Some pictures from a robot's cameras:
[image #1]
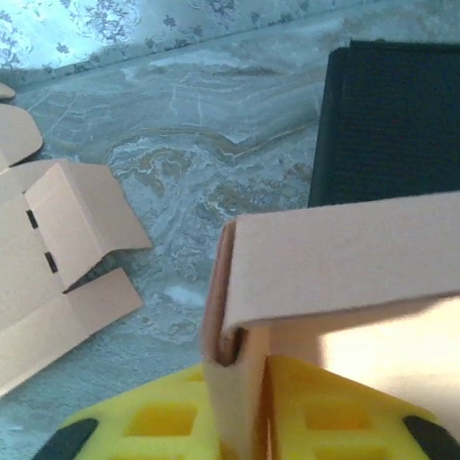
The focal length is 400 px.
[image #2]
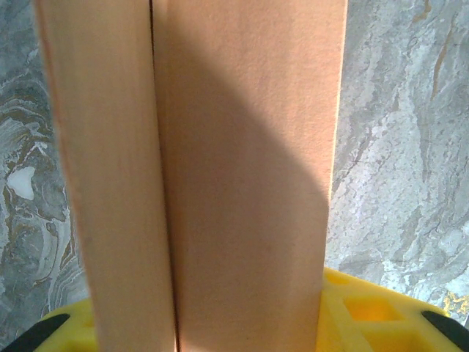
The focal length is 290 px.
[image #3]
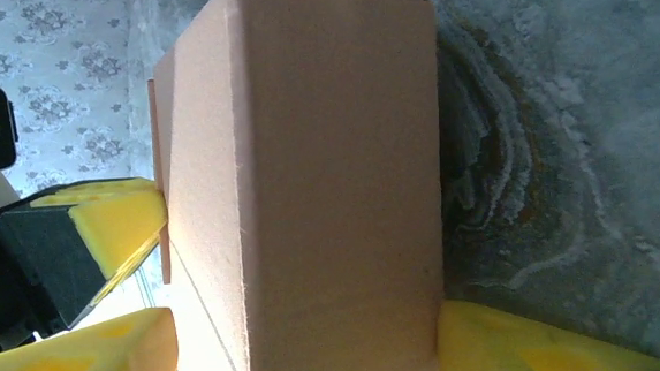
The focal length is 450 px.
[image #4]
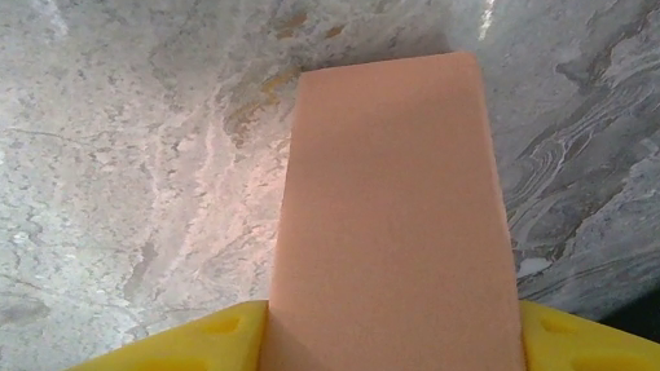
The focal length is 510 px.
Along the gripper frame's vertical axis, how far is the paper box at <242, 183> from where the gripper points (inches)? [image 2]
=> up 1.7 inches
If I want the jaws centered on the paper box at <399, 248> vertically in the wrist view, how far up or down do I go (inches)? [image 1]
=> up 1.7 inches
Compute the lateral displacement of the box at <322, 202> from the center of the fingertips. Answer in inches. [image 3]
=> right 0.1 inches
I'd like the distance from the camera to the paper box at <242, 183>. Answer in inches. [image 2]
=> approx. 2.4 inches
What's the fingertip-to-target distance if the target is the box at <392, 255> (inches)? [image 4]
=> approx. 0.7 inches
